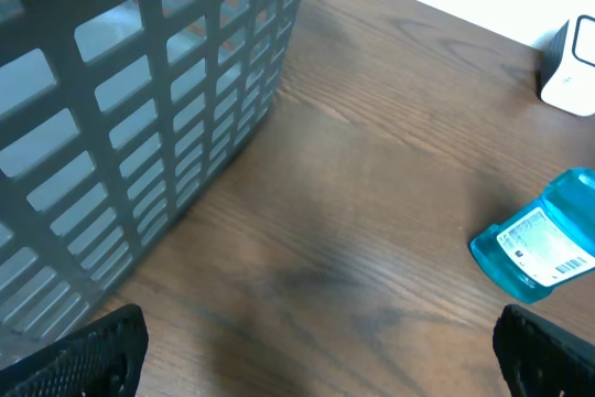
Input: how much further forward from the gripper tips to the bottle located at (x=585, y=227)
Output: 151 mm
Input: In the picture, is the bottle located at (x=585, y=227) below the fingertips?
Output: no
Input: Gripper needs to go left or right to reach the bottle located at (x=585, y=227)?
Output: right
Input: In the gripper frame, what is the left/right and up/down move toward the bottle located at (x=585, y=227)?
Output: right by 192 mm and down by 59 mm
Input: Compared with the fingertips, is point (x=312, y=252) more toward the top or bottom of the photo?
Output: top
